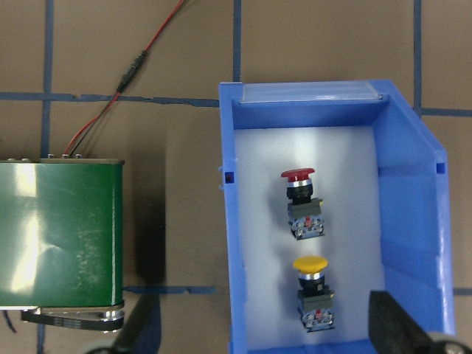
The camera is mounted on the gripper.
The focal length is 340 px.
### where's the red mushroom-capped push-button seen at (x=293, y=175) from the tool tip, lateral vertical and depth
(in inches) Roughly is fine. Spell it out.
Right by two inches, up by one inch, forward by nine inches.

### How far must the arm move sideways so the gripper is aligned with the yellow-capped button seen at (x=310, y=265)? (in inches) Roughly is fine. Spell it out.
Right by three inches.

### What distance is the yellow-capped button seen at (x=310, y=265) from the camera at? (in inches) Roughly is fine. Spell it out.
Fifteen inches.

